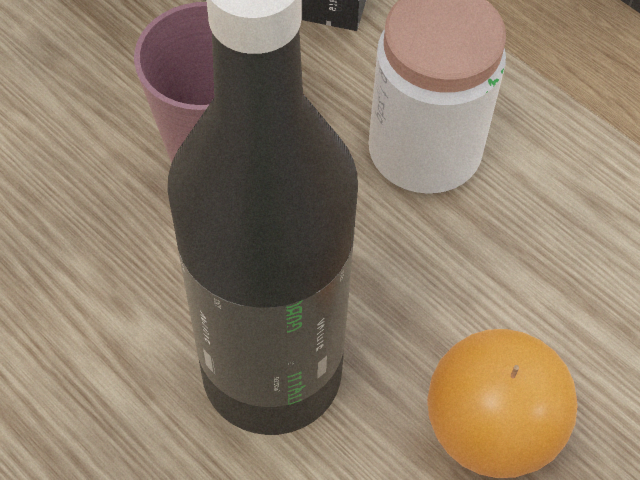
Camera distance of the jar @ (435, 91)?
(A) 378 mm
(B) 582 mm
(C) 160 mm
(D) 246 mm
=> B
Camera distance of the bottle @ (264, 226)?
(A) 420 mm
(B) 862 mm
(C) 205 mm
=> A
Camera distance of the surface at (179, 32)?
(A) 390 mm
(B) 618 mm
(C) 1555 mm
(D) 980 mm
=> B
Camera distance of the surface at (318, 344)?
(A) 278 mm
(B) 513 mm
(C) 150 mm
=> B
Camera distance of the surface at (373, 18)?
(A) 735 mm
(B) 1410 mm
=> A
